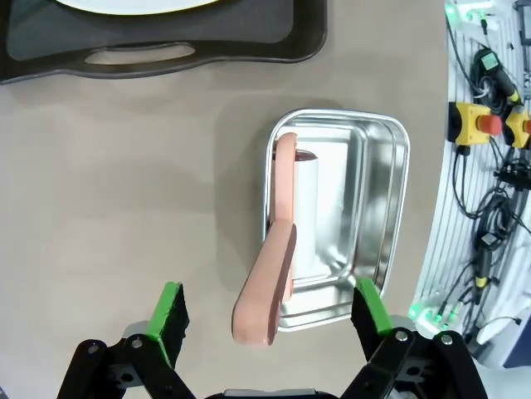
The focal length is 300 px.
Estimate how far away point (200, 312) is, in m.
0.28
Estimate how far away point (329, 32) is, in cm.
24.2
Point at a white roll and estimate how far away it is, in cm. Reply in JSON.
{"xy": [307, 162], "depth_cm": 21.8}
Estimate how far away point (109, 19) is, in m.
0.19
